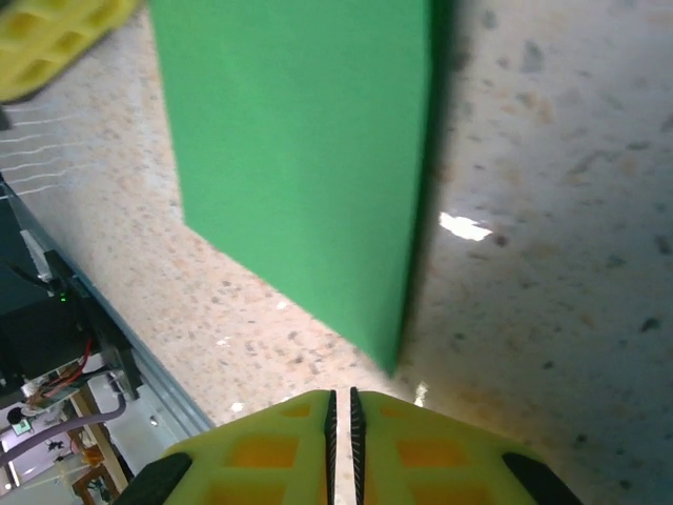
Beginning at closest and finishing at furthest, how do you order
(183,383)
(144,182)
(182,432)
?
(144,182) → (183,383) → (182,432)

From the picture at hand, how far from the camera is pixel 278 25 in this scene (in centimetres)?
7.4

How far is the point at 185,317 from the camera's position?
0.19 meters

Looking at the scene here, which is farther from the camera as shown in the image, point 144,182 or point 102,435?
point 102,435

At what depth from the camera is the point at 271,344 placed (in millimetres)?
138

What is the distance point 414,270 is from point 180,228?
109mm

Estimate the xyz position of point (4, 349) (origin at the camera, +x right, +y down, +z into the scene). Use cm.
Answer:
(-26.8, 7.5, 32.7)

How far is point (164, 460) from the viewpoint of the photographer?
62mm

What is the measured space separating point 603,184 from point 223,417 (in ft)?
0.68

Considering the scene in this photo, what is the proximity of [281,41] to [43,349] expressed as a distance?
0.38 m

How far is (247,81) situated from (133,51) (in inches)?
2.89

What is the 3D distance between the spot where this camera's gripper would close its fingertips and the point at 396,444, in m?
0.03

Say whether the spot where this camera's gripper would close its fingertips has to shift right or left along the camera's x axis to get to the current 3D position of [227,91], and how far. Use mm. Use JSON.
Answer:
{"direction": "left", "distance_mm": 26}

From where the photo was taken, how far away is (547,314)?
6.3 centimetres

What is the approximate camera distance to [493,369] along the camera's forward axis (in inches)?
2.95

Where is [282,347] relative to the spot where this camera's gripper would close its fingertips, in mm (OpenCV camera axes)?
(-19, -5, 40)

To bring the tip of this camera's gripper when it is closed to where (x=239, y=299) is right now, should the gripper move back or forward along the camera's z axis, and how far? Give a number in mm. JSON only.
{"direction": "forward", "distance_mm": 49}

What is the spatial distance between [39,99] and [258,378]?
220mm

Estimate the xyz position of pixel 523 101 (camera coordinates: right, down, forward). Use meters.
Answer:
(0.025, -0.021, 0.055)

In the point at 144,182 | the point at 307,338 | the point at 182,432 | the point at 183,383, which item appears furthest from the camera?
the point at 182,432

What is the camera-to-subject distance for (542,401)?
70 millimetres

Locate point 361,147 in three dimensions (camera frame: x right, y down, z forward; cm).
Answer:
(0.4, -1.8, 6.7)

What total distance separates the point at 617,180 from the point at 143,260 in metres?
0.21

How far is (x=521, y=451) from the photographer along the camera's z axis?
0.206 ft

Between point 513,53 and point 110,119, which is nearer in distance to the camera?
point 513,53

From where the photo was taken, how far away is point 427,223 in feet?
0.24

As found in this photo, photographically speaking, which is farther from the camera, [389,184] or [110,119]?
[110,119]
